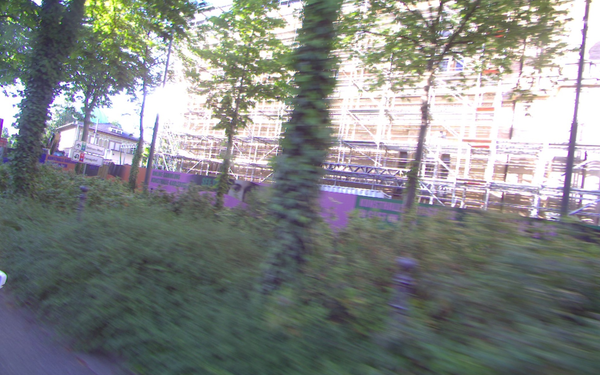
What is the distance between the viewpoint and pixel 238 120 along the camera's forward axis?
11508 millimetres

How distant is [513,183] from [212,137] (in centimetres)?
2233

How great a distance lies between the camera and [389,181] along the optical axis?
841 inches

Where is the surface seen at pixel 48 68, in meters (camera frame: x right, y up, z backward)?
(-4.69, 2.14, -5.91)

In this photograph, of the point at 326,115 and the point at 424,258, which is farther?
the point at 424,258

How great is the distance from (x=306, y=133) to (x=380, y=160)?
58.3 feet

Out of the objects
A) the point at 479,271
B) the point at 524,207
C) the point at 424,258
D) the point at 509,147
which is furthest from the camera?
the point at 509,147

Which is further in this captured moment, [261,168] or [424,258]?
[261,168]

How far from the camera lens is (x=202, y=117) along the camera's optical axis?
96.7 feet

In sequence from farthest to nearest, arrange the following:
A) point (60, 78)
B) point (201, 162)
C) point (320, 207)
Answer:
point (201, 162), point (60, 78), point (320, 207)

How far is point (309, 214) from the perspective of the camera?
2.76 m

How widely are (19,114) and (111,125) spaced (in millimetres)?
80044

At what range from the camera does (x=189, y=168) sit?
28214 millimetres

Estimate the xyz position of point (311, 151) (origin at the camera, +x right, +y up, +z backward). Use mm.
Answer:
(103, 311, -2828)

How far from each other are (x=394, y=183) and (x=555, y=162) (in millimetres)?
8552

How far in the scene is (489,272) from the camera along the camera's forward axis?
3070 millimetres

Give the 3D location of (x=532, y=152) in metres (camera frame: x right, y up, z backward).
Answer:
(12.15, 1.77, -16.43)

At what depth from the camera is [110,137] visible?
228 ft

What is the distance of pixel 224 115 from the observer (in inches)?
435

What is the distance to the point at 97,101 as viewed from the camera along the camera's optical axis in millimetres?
18248

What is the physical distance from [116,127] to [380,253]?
80511 millimetres

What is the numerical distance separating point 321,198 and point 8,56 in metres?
6.95

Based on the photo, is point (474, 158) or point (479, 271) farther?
point (474, 158)
